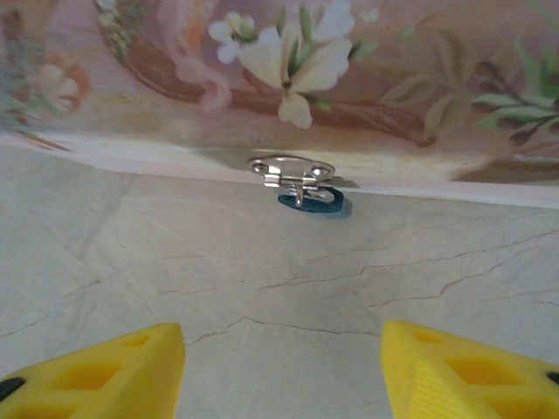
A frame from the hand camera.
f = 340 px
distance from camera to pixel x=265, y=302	165 millimeters
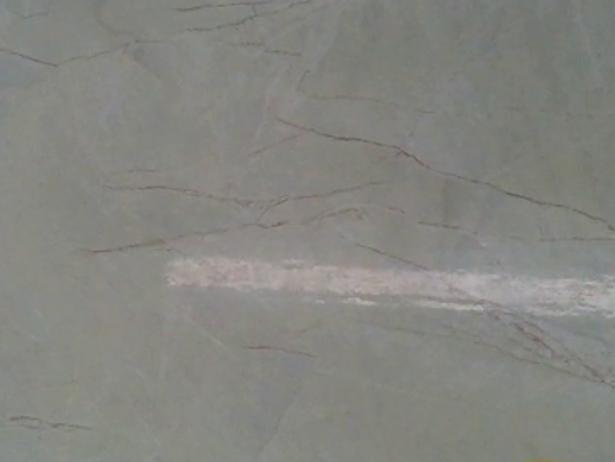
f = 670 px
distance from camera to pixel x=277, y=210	156 millimeters
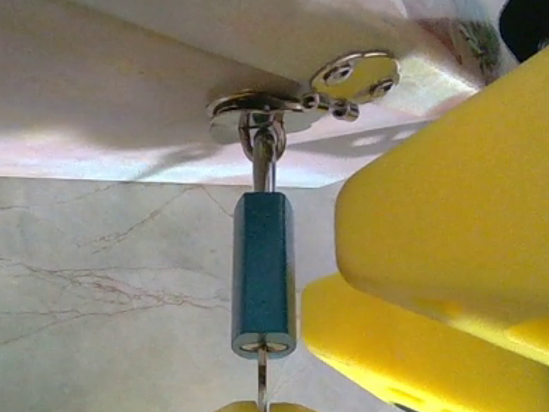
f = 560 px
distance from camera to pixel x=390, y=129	144 millimeters
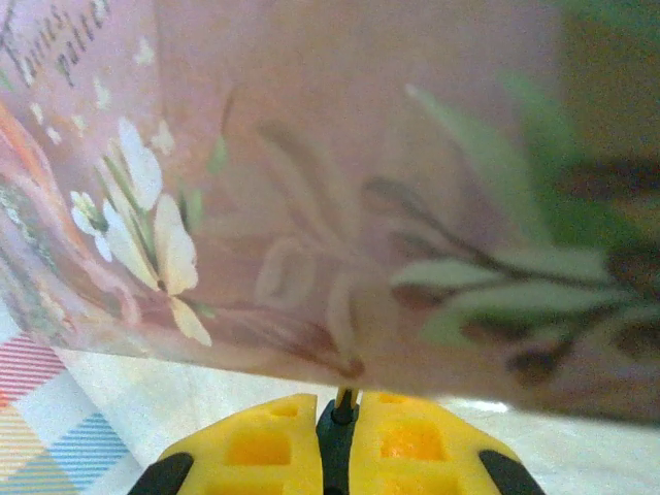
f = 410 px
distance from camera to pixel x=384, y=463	60 millimeters
